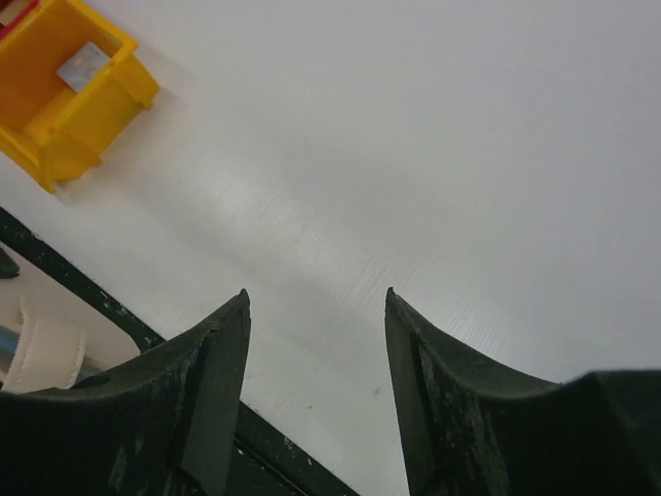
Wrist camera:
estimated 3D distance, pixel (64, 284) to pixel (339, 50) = 16.1 in
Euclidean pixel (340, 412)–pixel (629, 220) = 13.9 in
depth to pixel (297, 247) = 16.9 in
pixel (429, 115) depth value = 17.8 in
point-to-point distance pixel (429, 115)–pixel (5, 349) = 16.7 in
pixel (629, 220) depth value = 16.3 in
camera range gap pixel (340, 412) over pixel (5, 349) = 9.4 in
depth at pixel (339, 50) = 18.8 in
